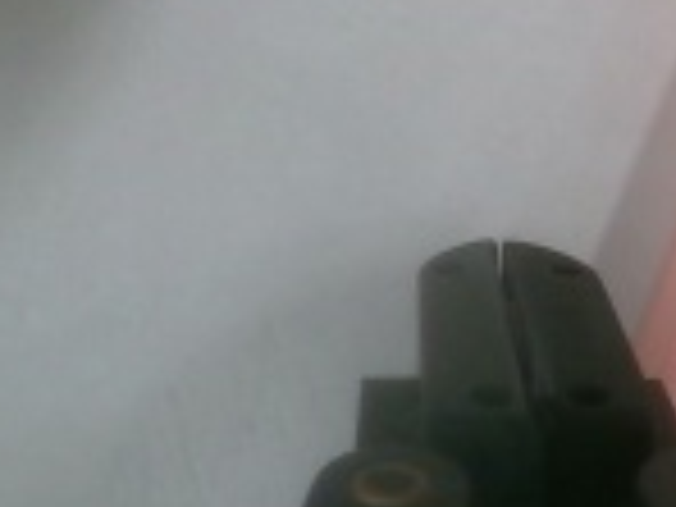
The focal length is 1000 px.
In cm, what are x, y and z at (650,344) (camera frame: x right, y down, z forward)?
(3.3, 0.9, 10.1)

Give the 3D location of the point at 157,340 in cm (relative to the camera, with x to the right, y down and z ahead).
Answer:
(-2.0, 1.0, 11.2)

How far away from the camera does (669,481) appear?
7.0 centimetres

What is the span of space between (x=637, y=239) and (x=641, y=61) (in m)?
0.024

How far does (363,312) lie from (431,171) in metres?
0.019

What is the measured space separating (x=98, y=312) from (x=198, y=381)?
14 millimetres

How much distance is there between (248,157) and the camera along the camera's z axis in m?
0.118

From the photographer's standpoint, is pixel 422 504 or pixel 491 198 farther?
pixel 491 198

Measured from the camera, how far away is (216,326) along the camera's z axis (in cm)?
11.3

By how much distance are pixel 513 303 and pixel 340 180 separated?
1.40 inches

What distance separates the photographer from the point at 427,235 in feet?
0.383

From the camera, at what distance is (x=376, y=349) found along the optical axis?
11.3 centimetres

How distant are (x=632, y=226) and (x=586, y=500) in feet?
0.166

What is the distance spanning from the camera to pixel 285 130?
4.70 inches

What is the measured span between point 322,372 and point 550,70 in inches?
1.86

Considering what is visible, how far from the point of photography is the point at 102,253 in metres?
0.115

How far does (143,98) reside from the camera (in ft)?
0.393

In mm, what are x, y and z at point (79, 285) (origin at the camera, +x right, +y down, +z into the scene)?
(-29, 4, 114)

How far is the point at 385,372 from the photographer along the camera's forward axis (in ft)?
0.369

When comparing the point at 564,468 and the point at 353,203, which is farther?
the point at 353,203
